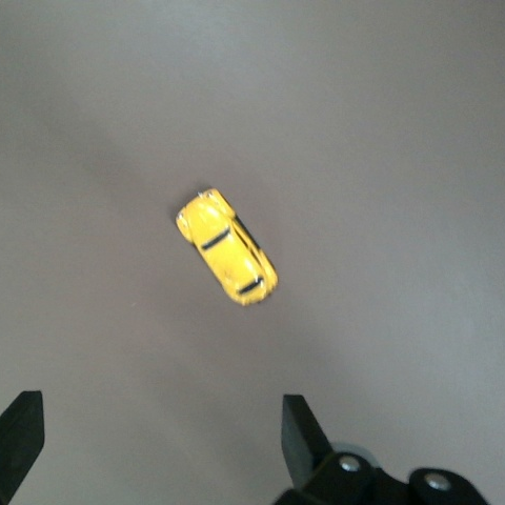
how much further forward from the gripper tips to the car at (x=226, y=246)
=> 7 in
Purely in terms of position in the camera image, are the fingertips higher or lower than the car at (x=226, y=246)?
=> lower
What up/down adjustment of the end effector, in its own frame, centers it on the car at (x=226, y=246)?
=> up by 2 in
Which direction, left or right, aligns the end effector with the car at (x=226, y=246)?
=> right
